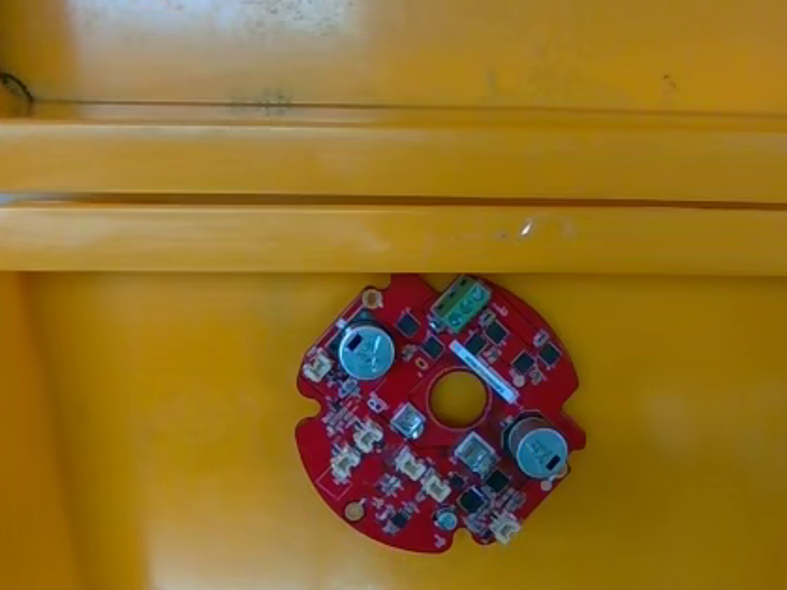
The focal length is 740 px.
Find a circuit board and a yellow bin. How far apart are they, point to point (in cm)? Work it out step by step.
Circuit board: at (376, 444), depth ≈ 23.7 cm
Yellow bin: at (680, 93), depth ≈ 21.7 cm
Offset across the image ≈ 14.0 cm
Depth offset = 23.7 − 21.7 = 2.0 cm
Distance = √(offset across the image² + depth offset²) = √(14.0² + 2.0²) = 14.1 cm
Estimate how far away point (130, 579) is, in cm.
26.8
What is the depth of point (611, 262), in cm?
16.9
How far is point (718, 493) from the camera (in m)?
0.262
